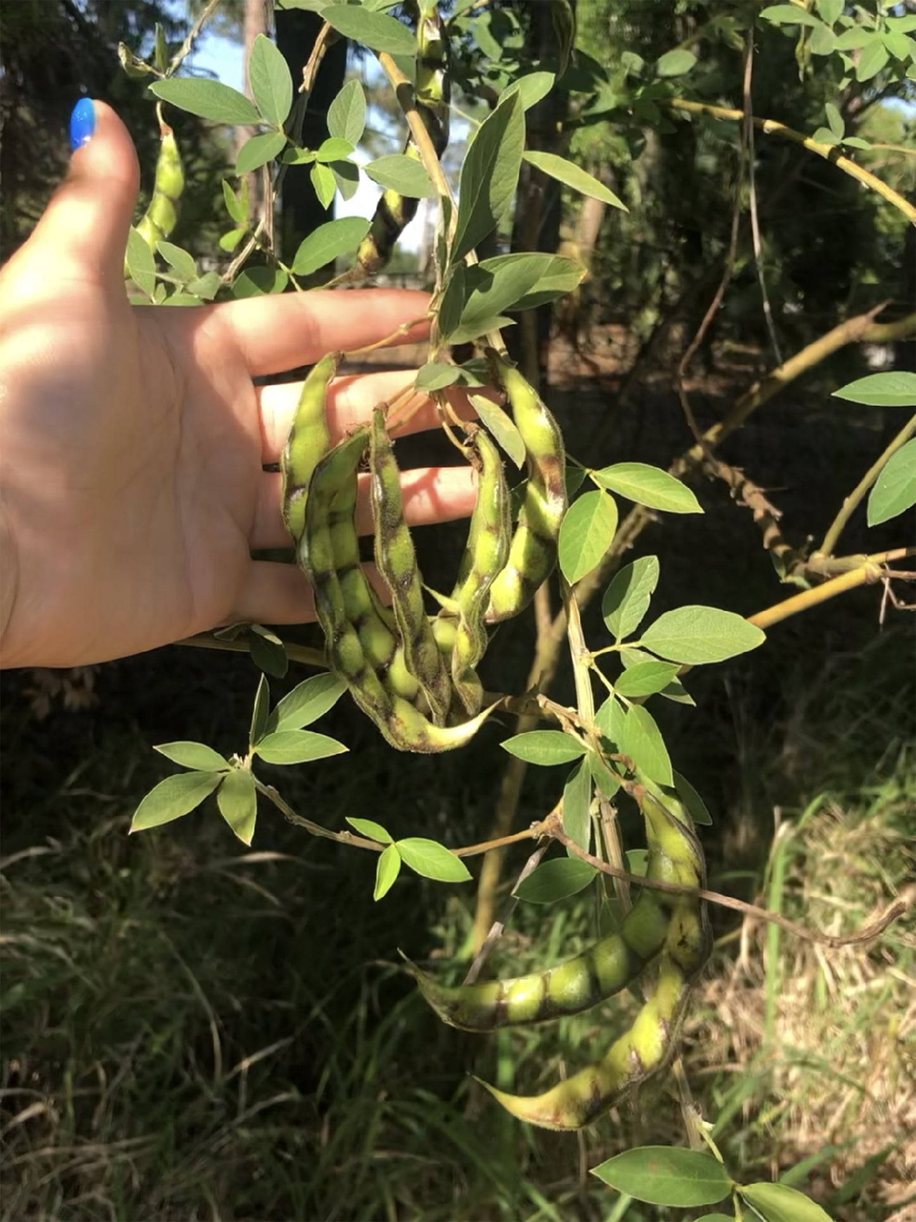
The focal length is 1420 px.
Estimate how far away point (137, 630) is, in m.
0.463
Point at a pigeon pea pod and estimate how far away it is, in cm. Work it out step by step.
Position in the image: (649, 1020)
Opposite edges: (573, 1129), (698, 843)
Span in the image = sqrt((698 - 573)**2 + (1129 - 843)**2) = 312 px
Physical span ~ 7.7 cm
Distance from the camera = focal length * physical span / span in the image = 1420 * 7.7 / 312 = 35.0 cm
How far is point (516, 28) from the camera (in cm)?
56.5
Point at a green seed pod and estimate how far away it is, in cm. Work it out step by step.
Position in the image: (361, 609)
Opposite edges: (316, 465), (409, 751)
Span in the image = sqrt((409 - 316)**2 + (751 - 465)**2) = 301 px
Physical span ~ 8.0 cm
Distance from the camera = focal length * physical span / span in the image = 1420 * 8.0 / 301 = 37.7 cm
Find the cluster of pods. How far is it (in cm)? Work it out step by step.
Position in the image: (402, 631)
Opposite edges: (416, 748), (490, 349)
Span in the image = sqrt((490 - 416)**2 + (748 - 349)**2) = 406 px
Physical span ~ 10.6 cm
Distance from the camera = focal length * physical span / span in the image = 1420 * 10.6 / 406 = 37.1 cm
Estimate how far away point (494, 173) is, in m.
0.322
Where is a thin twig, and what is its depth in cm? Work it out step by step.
Position in the image: (754, 196)
Opposite edges: (751, 22), (778, 364)
Span in the image = sqrt((778 - 751)**2 + (364 - 22)**2) = 343 px
Physical span ~ 11.8 cm
Distance from the camera = focal length * physical span / span in the image = 1420 * 11.8 / 343 = 48.9 cm
